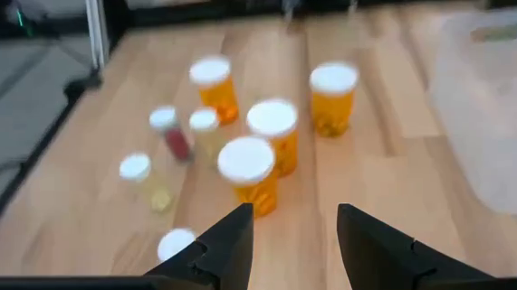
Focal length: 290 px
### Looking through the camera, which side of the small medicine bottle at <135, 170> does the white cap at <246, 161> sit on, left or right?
Right.

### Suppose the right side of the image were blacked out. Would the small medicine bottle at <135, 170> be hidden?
No.

